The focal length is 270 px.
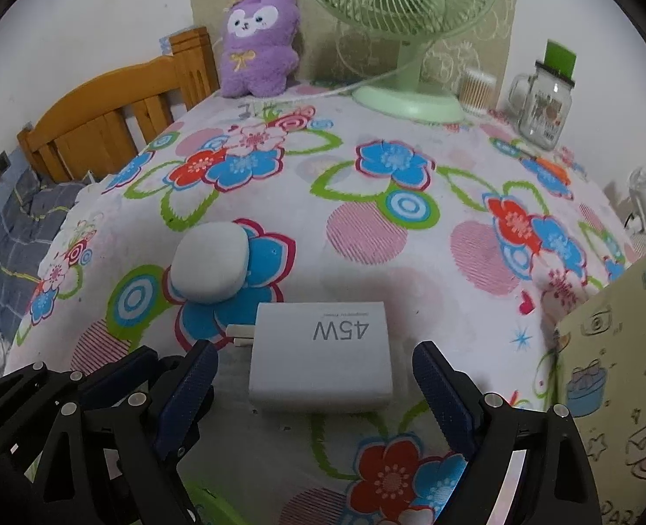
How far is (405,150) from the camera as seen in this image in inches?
9.49

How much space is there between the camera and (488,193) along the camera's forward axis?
20.4 cm

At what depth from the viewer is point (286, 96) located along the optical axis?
35.1 centimetres

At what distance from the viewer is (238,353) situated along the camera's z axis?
0.409ft

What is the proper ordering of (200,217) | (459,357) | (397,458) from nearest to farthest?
(397,458)
(459,357)
(200,217)

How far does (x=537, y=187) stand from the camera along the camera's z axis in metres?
0.219

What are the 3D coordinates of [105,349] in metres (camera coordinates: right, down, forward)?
(-0.136, 0.053, 0.120)

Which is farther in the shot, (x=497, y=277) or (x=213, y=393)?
(x=497, y=277)

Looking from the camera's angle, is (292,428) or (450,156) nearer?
(292,428)

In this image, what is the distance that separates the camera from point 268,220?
0.181 m

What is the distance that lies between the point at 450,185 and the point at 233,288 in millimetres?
191

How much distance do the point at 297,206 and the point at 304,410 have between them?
0.136 meters

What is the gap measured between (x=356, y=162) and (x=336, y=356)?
0.179 meters

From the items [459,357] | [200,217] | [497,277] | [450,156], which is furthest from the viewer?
[450,156]

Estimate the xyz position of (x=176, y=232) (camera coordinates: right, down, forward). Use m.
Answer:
(-0.108, -0.023, 0.177)

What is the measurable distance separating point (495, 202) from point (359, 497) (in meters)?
0.235

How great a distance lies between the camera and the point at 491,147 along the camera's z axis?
265 mm

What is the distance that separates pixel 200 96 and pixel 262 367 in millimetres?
533

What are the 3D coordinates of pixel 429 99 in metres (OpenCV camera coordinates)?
(0.148, -0.225, 0.300)

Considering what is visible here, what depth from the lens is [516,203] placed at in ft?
0.649

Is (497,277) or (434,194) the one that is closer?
(497,277)

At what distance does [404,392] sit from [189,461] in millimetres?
109

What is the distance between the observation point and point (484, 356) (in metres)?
0.119
